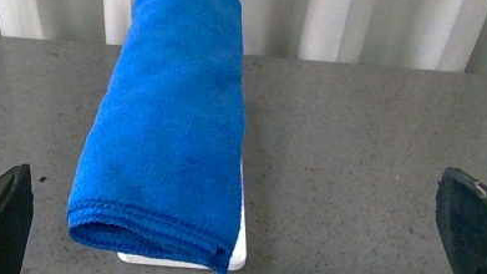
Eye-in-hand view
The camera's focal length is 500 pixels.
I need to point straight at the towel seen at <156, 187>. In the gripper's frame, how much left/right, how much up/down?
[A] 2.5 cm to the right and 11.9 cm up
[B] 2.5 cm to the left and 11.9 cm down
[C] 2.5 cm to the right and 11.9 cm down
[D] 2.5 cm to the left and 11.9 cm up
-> [B]
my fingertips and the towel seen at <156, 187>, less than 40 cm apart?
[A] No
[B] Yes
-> [B]
